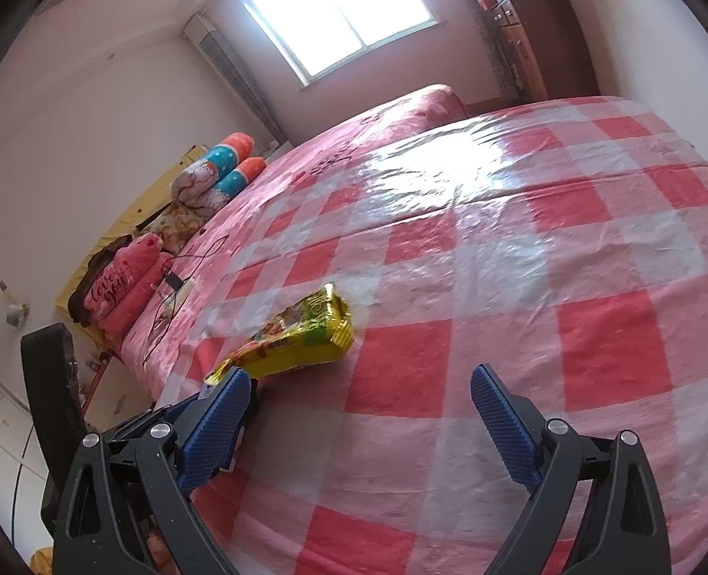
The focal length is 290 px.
Looking through the camera, pixel (583, 406) is about 8 cm away.
The distance of pixel (201, 83) from the sheet located at (501, 271) is about 342 cm.
Looking through the camera, the wrapper located at (300, 336) is about 16 cm away.
Looking through the camera, the sheet located at (501, 271) is about 15 cm away.
Judging by eye, pixel (147, 424) is 16 cm from the camera.
Along the camera's viewing axis, pixel (456, 486) is 9 cm out.
Depth-wise, pixel (340, 113) exceeds pixel (243, 446) by 227 cm.
